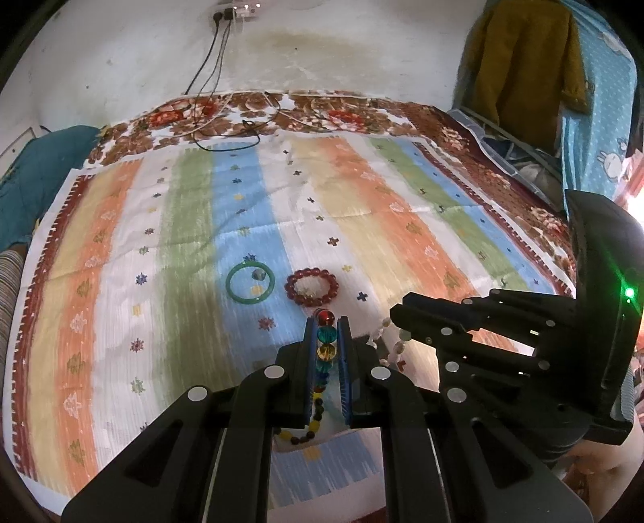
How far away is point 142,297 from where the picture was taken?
0.293 meters

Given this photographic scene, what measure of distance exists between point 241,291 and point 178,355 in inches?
5.12

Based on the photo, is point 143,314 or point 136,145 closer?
point 143,314

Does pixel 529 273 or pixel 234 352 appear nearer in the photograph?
pixel 234 352

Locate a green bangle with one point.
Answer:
(250, 281)

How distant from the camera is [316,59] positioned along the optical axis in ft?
2.452

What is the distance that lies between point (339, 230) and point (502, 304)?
1.101ft

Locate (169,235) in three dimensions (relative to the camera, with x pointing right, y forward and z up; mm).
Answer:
(-282, 378, 55)

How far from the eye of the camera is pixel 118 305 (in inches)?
10.78

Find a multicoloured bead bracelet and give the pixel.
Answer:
(325, 346)

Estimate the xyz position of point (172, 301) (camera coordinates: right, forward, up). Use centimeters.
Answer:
(-22.1, 30.4, -5.0)

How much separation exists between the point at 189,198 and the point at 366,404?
20.35 inches

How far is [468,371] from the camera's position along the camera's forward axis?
0.316 ft

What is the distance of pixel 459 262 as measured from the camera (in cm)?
45.5

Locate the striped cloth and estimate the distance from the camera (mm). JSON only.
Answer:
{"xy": [382, 225], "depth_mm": 480}

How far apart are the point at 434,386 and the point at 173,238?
476mm

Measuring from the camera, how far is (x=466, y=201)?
64.3 cm

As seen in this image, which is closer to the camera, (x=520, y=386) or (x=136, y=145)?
(x=520, y=386)

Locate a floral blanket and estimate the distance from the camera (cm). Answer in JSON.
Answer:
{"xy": [322, 112], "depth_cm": 80.3}

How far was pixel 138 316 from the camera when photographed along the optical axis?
0.897ft

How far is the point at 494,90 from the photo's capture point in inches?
30.52

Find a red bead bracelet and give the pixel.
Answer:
(312,286)
